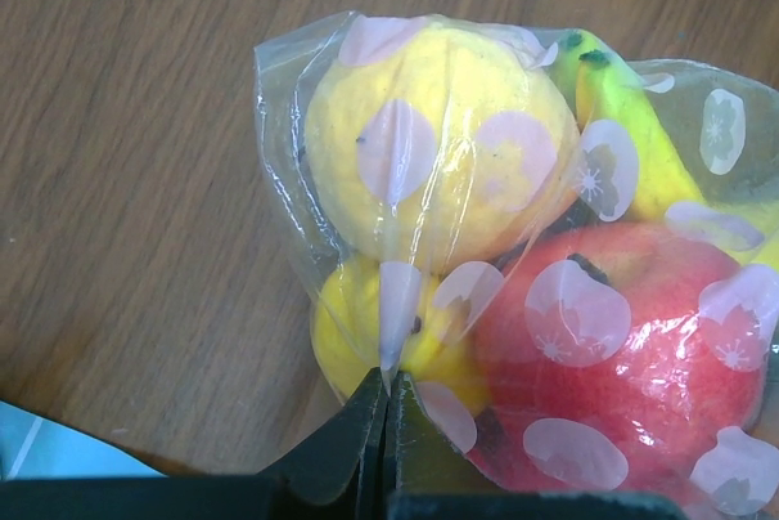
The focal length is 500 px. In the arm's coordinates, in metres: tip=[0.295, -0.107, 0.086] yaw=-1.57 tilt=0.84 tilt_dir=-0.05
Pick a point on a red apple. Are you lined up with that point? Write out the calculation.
Red apple: at (624, 336)
Spot straight below the gripper: (388, 353)
Offset right in the picture ≈ 0.061 m
Offset up in the picture ≈ 0.016 m
Picture right, in the arm's axes = (cos(yaw), sin(yaw)) = (cos(-1.57), sin(-1.57)) = (0.001, -1.000)
Picture up, in the arm's axes = (-sin(yaw), cos(yaw)) = (1.000, 0.001)
Move = offset right × picture right + offset up × picture up = 0.061 × (0.001, -1.000) + 0.016 × (1.000, 0.001) = (0.016, -0.061) m
New position = tip + move = (0.295, -0.107) + (0.016, -0.061) = (0.311, -0.168) m
Distance to move = √(0.016² + (-0.061)²) = 0.063 m
Lined up (within 0.02 m)? 0.063 ≥ 0.02, so no
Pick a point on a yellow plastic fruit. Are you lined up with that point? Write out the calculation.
Yellow plastic fruit: at (441, 143)
Spot straight below the gripper: (388, 353)
Offset right in the picture ≈ 0.013 m
Offset up in the picture ≈ 0.068 m
Picture right, in the arm's axes = (cos(yaw), sin(yaw)) = (cos(-1.57), sin(-1.57)) = (0.001, -1.000)
Picture up, in the arm's axes = (-sin(yaw), cos(yaw)) = (1.000, 0.001)
Move = offset right × picture right + offset up × picture up = 0.013 × (0.001, -1.000) + 0.068 × (1.000, 0.001) = (0.068, -0.013) m
New position = tip + move = (0.295, -0.107) + (0.068, -0.013) = (0.363, -0.120) m
Distance to move = √(0.068² + (-0.013)²) = 0.069 m
Lined up (within 0.02 m)? 0.069 ≥ 0.02, so no
